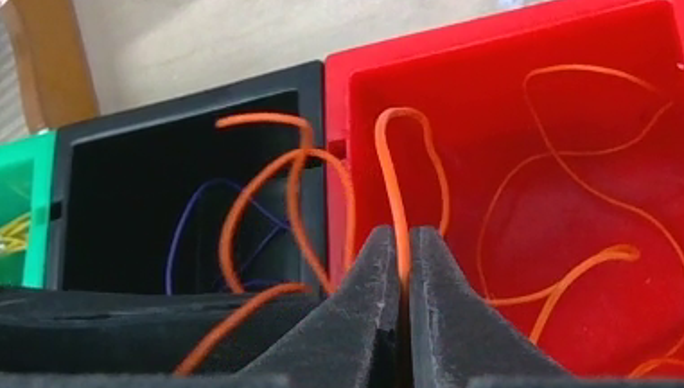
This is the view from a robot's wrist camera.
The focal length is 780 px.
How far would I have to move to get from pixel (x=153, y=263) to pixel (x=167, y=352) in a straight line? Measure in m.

0.153 meters.

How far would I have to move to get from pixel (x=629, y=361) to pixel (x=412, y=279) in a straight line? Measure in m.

0.180 meters.

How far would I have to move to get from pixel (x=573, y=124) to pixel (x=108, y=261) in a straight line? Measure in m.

0.185 meters.

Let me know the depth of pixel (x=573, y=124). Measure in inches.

10.8 inches.

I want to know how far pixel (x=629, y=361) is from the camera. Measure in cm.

26.3 centimeters.

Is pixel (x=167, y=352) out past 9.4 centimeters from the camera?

Yep.

